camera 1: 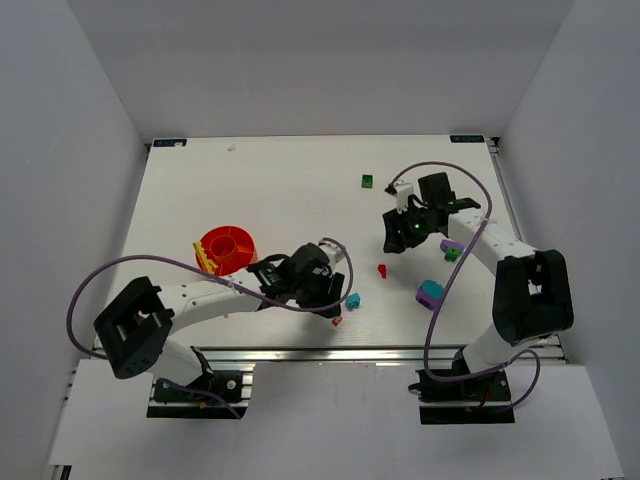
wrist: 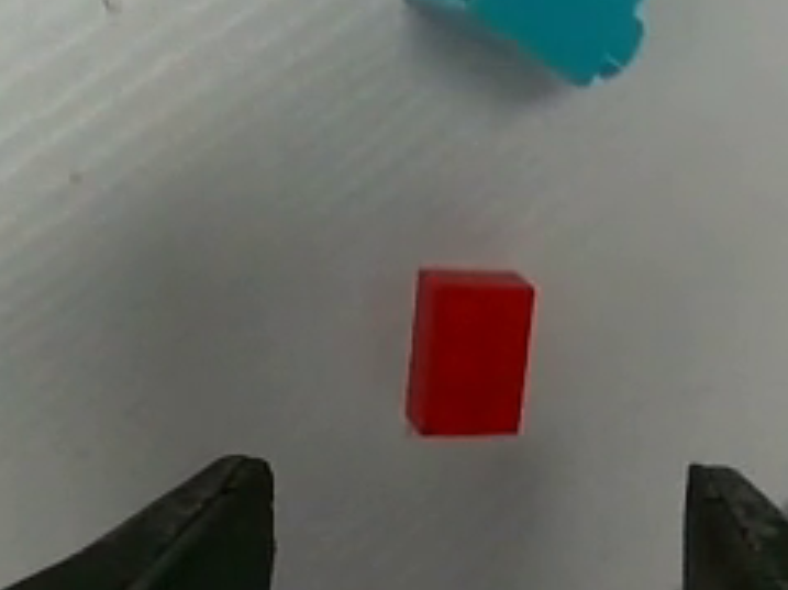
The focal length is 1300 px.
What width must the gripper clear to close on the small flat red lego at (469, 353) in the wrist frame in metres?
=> 0.019 meters
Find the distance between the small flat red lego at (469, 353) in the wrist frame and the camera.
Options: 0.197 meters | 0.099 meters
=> 0.197 meters
